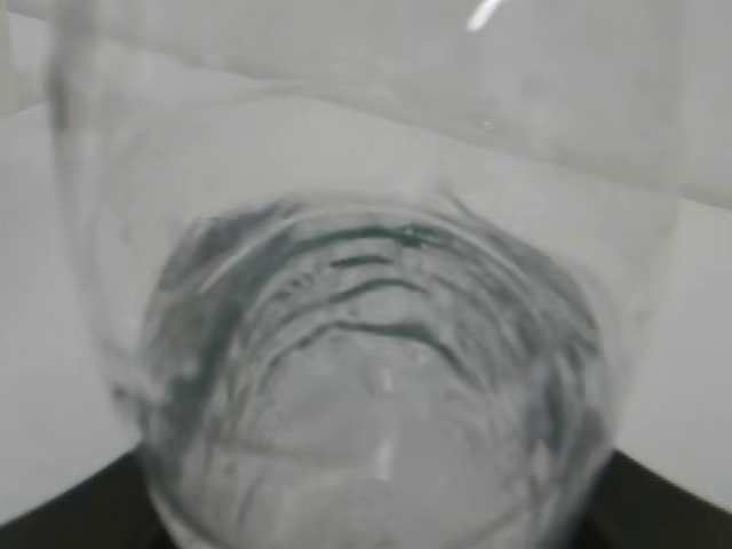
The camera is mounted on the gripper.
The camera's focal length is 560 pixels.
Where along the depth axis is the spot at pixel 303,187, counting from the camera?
about 366 millimeters
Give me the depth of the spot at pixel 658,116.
about 394 millimeters
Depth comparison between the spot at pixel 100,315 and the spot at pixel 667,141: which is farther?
the spot at pixel 667,141
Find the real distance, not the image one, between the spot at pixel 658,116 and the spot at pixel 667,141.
about 20 millimeters
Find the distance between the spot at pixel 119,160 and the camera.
about 367 millimeters
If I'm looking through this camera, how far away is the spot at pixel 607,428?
about 233 millimeters
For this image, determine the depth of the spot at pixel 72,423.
about 210 millimeters
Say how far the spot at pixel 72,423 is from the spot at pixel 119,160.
about 207 millimeters
